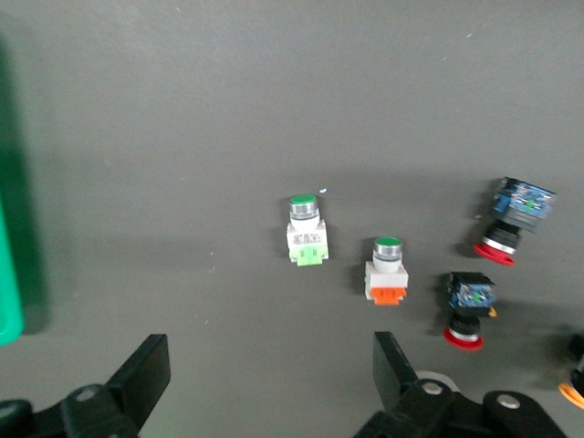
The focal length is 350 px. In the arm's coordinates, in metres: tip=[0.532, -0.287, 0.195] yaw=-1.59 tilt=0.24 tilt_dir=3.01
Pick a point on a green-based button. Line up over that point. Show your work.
Green-based button: pixel (307, 230)
Where the gripper would land: (288, 230)
Offset right in the picture ≈ 0.018 m
Offset up in the picture ≈ 0.001 m
Picture right, in the arm's axes = (cos(yaw), sin(yaw)) = (cos(-1.59), sin(-1.59)) = (-0.019, -1.000)
Picture up, in the arm's axes = (-sin(yaw), cos(yaw)) = (1.000, -0.019)
Move = offset right × picture right + offset up × picture up = 0.018 × (-0.019, -1.000) + 0.001 × (1.000, -0.019) = (0.001, -0.018) m
Target = tip + move = (0.532, -0.287) + (0.001, -0.018) = (0.533, -0.305) m
Distance to move = √(0.001² + (-0.018)²) = 0.018 m
Lined up before the move (within 0.02 m)? 0.018 < 0.02, so yes
